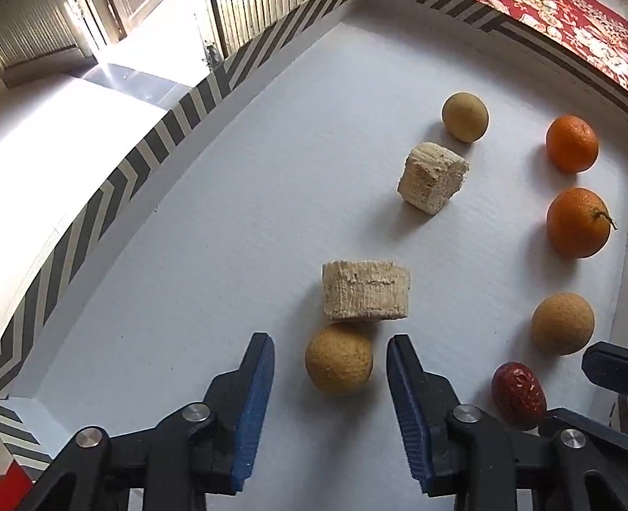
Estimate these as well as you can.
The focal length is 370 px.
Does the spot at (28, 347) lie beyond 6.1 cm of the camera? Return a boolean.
true
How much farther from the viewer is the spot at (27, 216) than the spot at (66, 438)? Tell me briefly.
The front-to-back separation from the spot at (66, 438) back to the spot at (27, 216) is 96.5 cm.
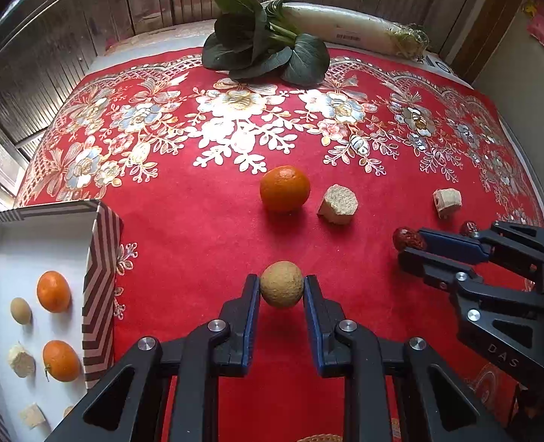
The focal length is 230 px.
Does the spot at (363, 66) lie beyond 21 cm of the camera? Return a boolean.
true
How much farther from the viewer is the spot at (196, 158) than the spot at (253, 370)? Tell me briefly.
The front-to-back separation from the spot at (253, 370) back to the spot at (196, 158) is 5.8 cm.
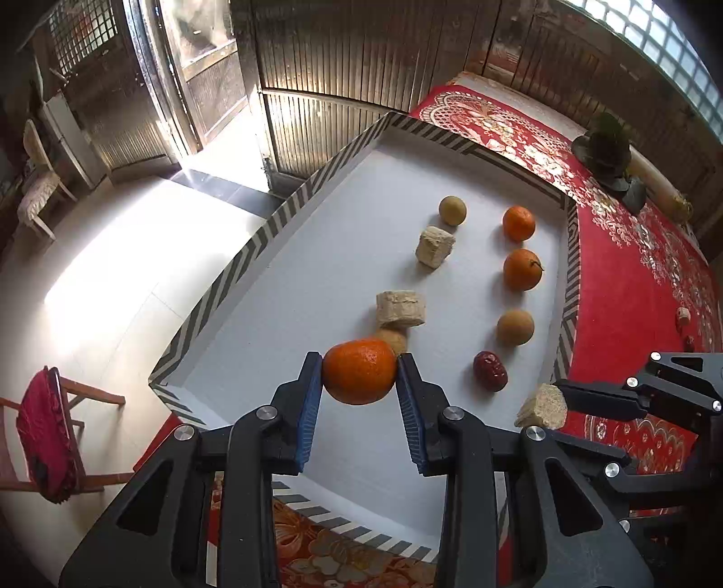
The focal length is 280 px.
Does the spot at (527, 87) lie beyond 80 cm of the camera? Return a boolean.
false
